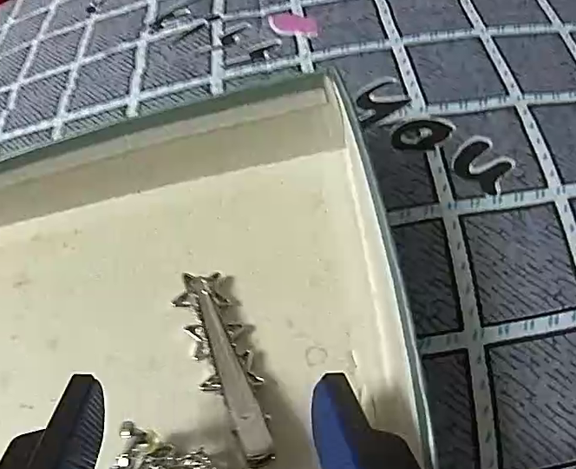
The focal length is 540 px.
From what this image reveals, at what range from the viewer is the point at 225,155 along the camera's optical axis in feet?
0.60

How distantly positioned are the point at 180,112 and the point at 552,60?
152 mm

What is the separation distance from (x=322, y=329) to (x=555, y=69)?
0.471ft

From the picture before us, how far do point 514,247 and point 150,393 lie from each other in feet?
0.39

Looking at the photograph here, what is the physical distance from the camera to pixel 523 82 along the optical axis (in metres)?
0.19

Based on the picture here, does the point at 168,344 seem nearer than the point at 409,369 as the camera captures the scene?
No

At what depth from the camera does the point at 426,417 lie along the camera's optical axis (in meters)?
0.10

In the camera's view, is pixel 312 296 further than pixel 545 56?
No

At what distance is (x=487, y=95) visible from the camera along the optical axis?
18.9cm

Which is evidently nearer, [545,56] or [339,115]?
[339,115]

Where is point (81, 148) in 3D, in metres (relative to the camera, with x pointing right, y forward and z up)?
(-0.071, 0.174, 0.031)

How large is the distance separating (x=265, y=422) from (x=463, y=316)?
0.06 m

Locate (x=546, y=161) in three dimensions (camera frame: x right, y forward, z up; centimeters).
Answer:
(9.1, 17.0, 2.6)

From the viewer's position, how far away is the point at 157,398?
0.15 m

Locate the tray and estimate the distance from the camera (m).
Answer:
(81, 182), 0.186 m

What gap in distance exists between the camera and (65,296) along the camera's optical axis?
0.18 metres

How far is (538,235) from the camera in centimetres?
15.6

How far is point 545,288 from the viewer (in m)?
0.15

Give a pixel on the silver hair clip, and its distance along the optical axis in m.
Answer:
[231,369], 0.144 m
